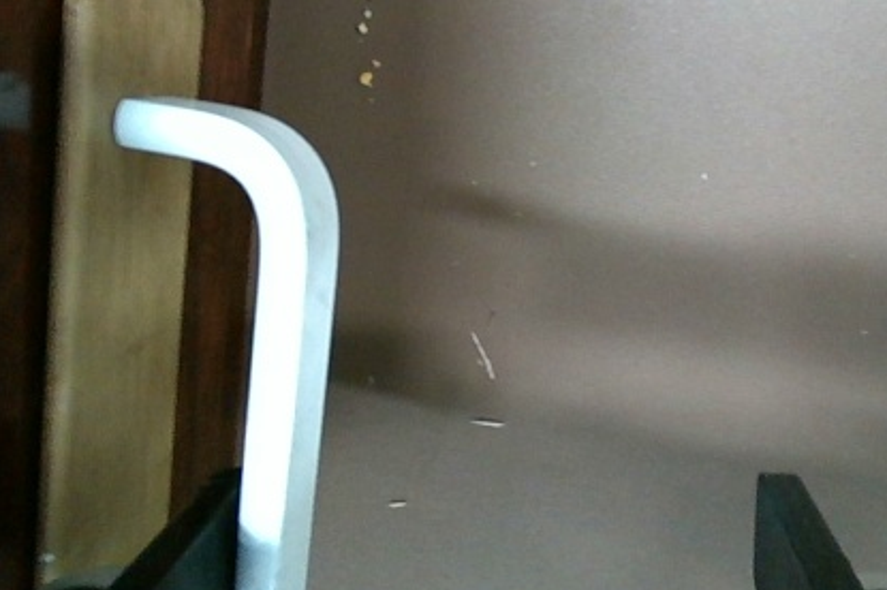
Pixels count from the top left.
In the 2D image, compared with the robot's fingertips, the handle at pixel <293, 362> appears higher.
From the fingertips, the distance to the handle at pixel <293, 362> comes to 6.0 cm.
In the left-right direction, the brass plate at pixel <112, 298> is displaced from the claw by 7.0 cm left.
